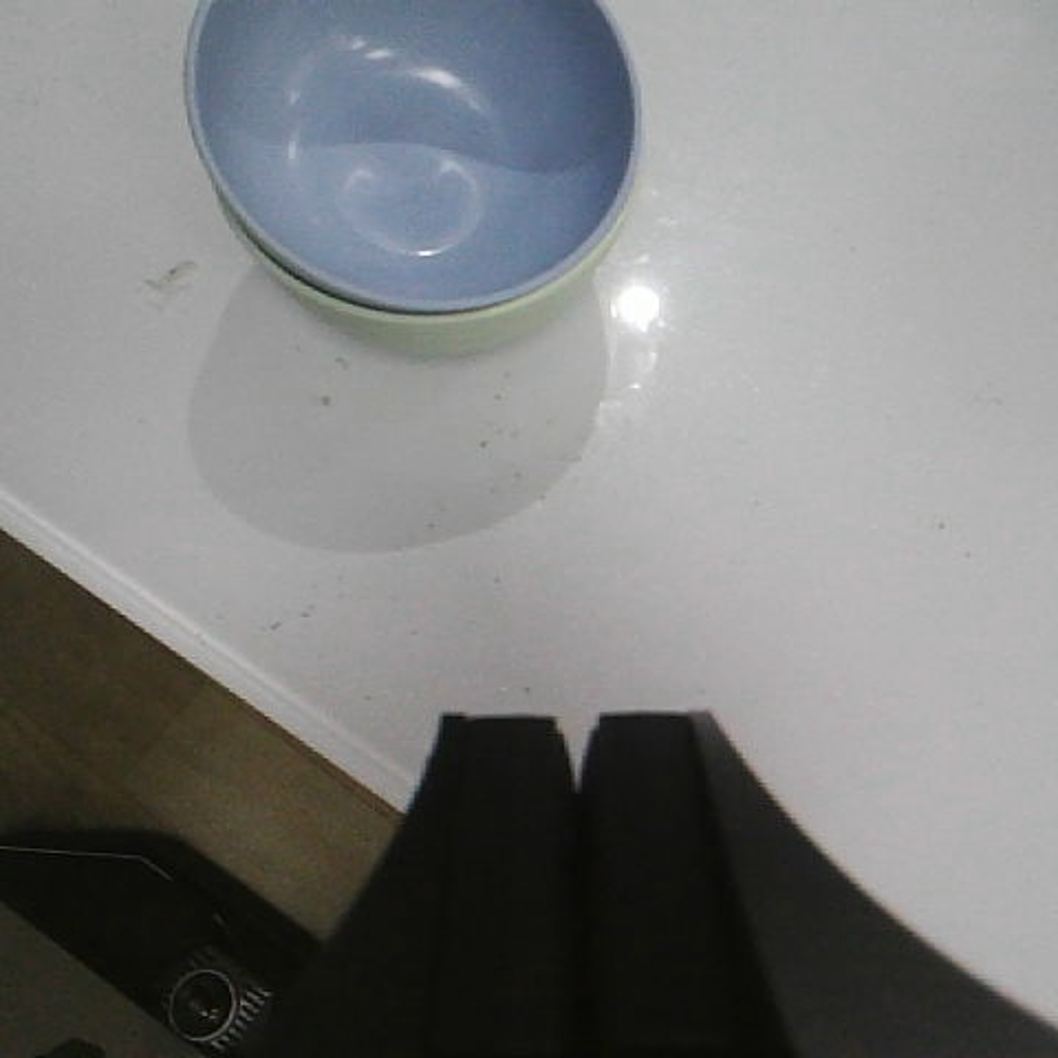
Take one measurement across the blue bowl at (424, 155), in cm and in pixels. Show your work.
Physical size ≈ 12.9 cm
Opposite edges: (201, 156), (635, 156)
Apparent size = 635 - 201 = 434 px
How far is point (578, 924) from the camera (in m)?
0.09
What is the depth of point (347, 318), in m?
0.33
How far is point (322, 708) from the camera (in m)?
0.33
